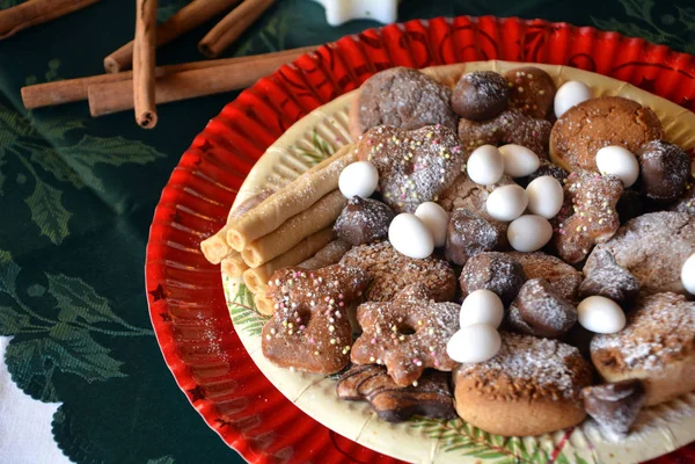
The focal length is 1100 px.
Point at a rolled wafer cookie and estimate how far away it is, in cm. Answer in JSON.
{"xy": [290, 201], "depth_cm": 47.3}
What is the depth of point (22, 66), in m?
0.605
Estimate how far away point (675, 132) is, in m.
0.508
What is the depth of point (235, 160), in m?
0.541
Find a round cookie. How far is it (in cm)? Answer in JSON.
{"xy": [524, 388], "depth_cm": 40.6}
